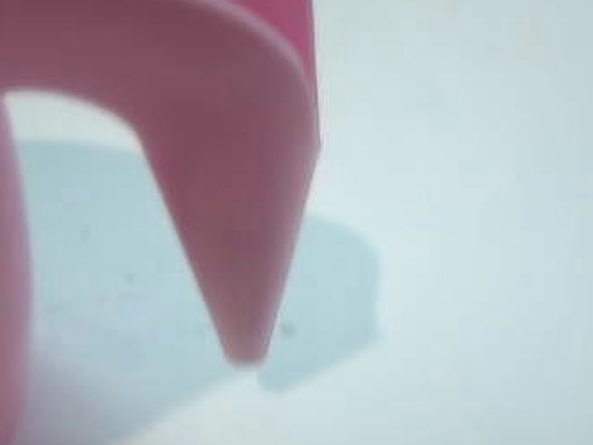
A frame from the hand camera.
[request] Give the 3D distance separating the spot at (112,314) and the spot at (554,437). Use centimeters. Answer in JSON.
[reply] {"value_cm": 15.6}
[request] Range to the spot at (314,296)? Use centimeters. Answer in JSON.
[reply] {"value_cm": 29.4}
[request] Guess how far the spot at (554,437) is from the lens. Use centimeters. Answer in JSON.
[reply] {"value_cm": 27.0}
[request] Camera-to-spot at (96,194) range? Use centimeters. Answer in JSON.
[reply] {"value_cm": 31.5}
